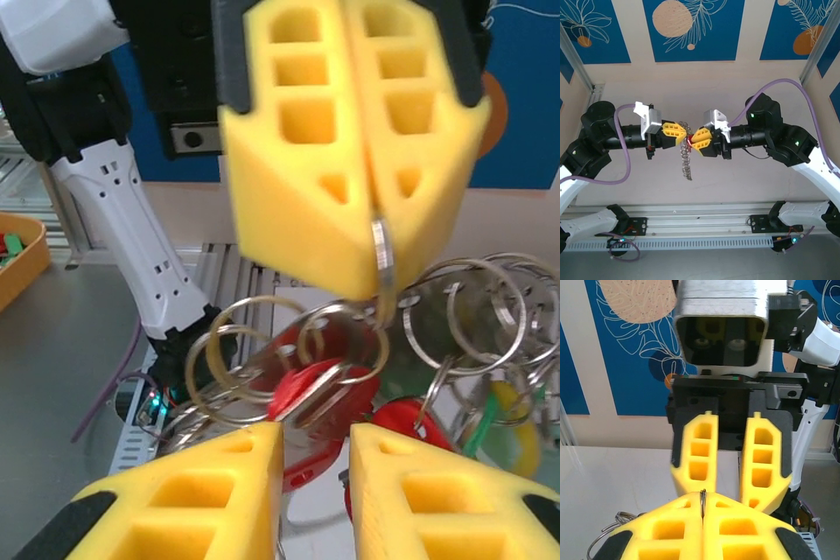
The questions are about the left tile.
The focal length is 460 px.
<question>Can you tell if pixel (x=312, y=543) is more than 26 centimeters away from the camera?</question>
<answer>yes</answer>
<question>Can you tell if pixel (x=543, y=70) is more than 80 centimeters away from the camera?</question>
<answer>no</answer>
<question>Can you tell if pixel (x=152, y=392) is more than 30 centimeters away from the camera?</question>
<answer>yes</answer>
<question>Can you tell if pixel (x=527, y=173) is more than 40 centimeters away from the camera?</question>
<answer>yes</answer>
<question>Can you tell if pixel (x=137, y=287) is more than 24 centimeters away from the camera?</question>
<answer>yes</answer>
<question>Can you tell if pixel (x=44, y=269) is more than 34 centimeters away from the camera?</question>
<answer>yes</answer>
